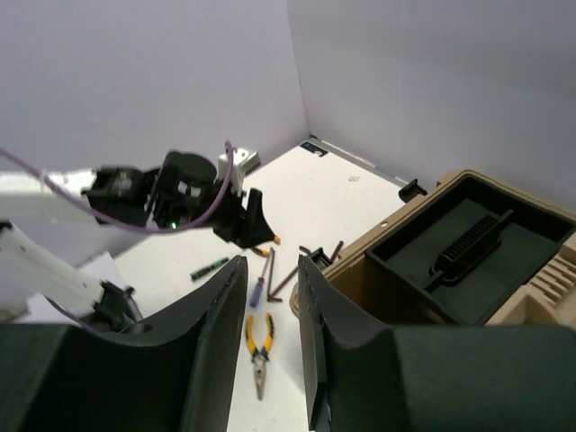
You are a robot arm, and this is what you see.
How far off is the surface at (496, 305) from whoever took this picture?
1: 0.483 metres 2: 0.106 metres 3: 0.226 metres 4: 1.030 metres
1: 0.483 metres
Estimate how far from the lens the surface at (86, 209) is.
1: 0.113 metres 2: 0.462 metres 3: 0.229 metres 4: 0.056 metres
2: 0.462 metres
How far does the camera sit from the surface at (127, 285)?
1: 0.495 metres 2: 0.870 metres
2: 0.870 metres
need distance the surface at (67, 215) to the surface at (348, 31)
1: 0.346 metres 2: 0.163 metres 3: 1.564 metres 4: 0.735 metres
4: 0.735 metres
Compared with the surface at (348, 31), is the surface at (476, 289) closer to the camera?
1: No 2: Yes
2: Yes
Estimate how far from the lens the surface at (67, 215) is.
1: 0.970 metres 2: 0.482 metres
2: 0.482 metres
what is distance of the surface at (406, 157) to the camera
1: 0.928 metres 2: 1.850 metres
1: 0.928 metres
